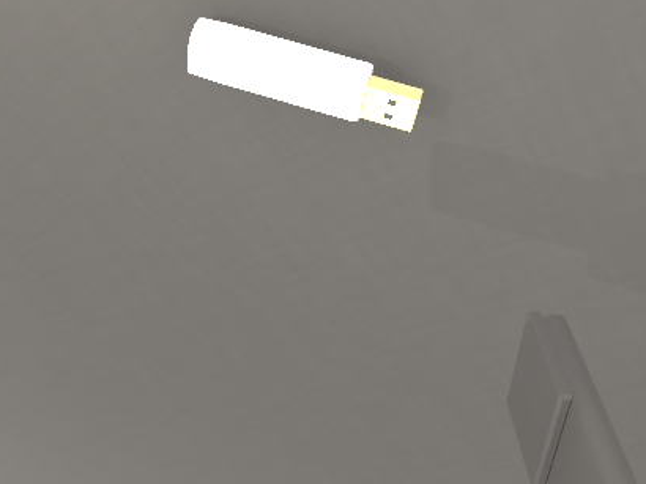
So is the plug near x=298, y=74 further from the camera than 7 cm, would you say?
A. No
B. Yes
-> B
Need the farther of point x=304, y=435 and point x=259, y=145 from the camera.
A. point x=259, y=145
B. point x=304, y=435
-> B
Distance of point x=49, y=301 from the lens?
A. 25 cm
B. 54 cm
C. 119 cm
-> A
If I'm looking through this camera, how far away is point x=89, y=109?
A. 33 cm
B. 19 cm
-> B
